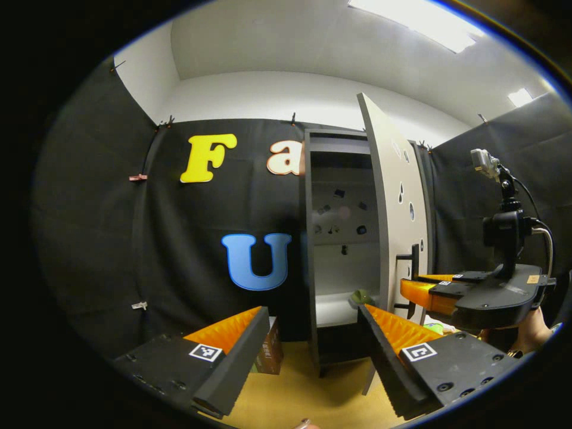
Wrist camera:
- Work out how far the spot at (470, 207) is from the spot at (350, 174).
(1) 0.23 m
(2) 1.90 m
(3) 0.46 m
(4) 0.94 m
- (4)
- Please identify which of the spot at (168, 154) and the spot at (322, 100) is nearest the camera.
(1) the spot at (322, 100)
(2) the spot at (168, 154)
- (2)
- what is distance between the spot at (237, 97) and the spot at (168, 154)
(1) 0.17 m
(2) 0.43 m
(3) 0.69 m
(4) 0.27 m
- (3)
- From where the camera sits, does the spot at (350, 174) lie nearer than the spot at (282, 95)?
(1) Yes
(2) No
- (1)
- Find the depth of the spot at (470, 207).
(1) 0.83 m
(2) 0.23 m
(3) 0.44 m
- (1)
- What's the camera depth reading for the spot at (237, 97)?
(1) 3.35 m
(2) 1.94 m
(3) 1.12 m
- (3)
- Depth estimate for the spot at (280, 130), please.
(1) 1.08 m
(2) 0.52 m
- (1)
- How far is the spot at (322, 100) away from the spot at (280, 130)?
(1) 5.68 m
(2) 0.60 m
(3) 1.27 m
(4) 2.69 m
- (2)
